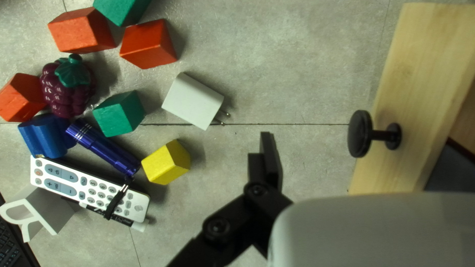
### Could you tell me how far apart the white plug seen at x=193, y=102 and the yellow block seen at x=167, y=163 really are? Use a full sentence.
As the crow flies, the white plug seen at x=193, y=102 to the yellow block seen at x=167, y=163 is 0.075 meters.

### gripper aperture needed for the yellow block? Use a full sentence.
A gripper closing on the yellow block needs an opening of about 0.053 meters.

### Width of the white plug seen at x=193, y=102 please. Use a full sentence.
To grasp the white plug seen at x=193, y=102, the gripper must open about 0.052 meters.

